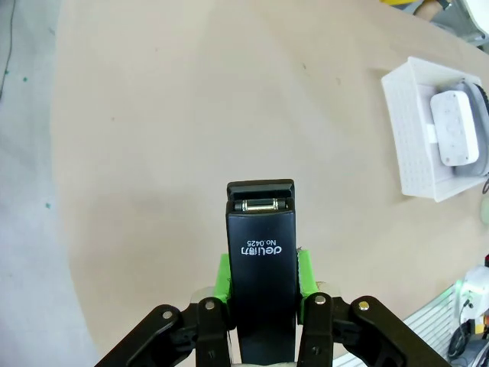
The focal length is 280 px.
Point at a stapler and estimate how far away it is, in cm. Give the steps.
Position in the image: (260, 290)
Opposite edges: (231, 273), (298, 271)
Apparent size = √((298 − 231)² + (273 − 271)²) = 67 px
Physical size ≈ 2.8 cm
Distance from the camera = focal length × physical size / apparent size = 280 × 2.8 / 67 = 11.7 cm
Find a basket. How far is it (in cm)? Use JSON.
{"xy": [412, 153], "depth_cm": 36.6}
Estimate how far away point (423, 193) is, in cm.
35.5
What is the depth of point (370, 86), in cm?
38.7
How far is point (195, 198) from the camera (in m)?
0.300
